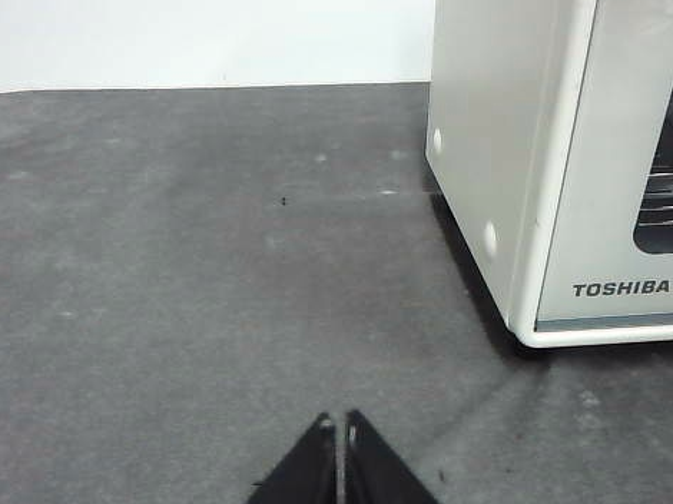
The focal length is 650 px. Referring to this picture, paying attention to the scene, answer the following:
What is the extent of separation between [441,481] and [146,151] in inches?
15.85

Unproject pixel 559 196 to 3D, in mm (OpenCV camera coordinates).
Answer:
(84, -21, 247)

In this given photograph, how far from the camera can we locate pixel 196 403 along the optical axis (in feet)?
0.965

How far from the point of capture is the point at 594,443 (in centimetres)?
27.0

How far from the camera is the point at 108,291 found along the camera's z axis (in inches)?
14.69

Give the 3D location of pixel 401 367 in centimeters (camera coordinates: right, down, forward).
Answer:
(3.2, 5.6, 31.4)

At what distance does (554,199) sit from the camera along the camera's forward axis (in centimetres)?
24.7

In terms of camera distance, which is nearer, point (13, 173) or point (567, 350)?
point (567, 350)

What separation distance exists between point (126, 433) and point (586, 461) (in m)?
0.193

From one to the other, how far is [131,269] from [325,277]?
11.8cm

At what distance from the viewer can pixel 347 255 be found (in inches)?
15.94

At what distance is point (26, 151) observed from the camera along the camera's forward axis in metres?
0.559

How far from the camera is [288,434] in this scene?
0.277 m

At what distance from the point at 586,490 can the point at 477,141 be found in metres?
0.167

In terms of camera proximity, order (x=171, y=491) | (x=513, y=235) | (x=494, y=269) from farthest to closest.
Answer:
(x=494, y=269), (x=513, y=235), (x=171, y=491)

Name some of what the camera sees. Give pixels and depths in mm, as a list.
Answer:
- desk (131, 289): 374 mm

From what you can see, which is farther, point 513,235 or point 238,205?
point 238,205

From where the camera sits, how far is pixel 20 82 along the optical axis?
69.1 centimetres
